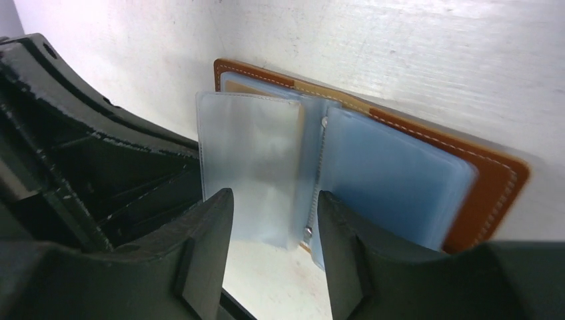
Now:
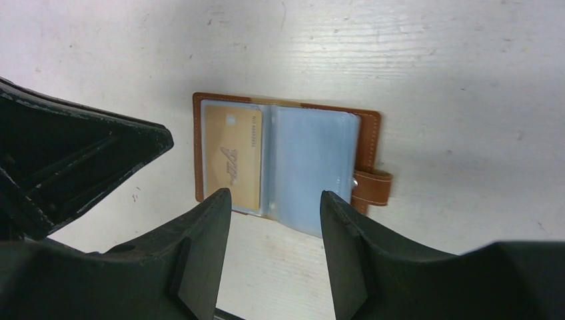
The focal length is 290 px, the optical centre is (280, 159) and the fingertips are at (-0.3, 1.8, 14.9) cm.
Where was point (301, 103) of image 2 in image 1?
[371, 109]
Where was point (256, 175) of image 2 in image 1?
[287, 193]
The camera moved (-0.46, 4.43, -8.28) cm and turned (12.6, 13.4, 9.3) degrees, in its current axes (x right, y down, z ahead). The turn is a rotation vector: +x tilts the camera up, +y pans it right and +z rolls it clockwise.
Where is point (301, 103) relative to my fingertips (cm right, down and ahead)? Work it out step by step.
Same point in image 1: (371, 109)
Lens distortion: small
With the camera's turn undone = (371, 109) rotated by (-12.6, -13.4, -9.3) degrees = (296, 166)
Disparity in y = 166 - 103 = 63 px
Pixels from centre = 166 - 159 = 7 px
Depth = (focal length × move down - pixels from centre × move ahead) / disparity = (290 × 4.43 - 7 × (-8.28)) / 63 = (1284.7 - (-57.96)) / 63 = 1342.66 / 63 = 21.3 cm
Right of the camera = (x - centre x) × depth / focal length = (301 - 280) × 21.3 / 290 = 1.5 cm
Down from the camera = (y - centre y) × depth / focal length = (103 - 159) × 21.3 / 290 = -4.1 cm
From the fingertips = (right, down, depth) - fingertips = (1.5, -4.1, 21.3) - (-0.3, 1.8, 14.9) = (1.8, -5.9, 6.4) cm
Between the fingers? no
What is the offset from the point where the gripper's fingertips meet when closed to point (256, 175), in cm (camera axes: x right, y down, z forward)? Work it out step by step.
Same point in image 1: (287, 193)
Lens distortion: small
With the camera's turn undone = (287, 193) rotated by (-12.6, -13.4, -9.3) degrees = (228, 266)
Disparity in y = 266 - 175 = 91 px
Pixels from centre = 266 - 159 = 107 px
Depth = (focal length × move down - pixels from centre × move ahead) / disparity = (290 × 4.43 - 107 × (-8.28)) / 91 = (1284.7 - (-885.96)) / 91 = 2170.66 / 91 = 23.9 cm
Right of the camera = (x - centre x) × depth / focal length = (256 - 280) × 23.9 / 290 = -2.0 cm
Down from the camera = (y - centre y) × depth / focal length = (175 - 159) × 23.9 / 290 = 1.3 cm
From the fingertips = (right, down, depth) - fingertips = (-2.0, 1.3, 23.9) - (-0.3, 1.8, 14.9) = (-1.7, -0.5, 9.0) cm
Between the fingers? no
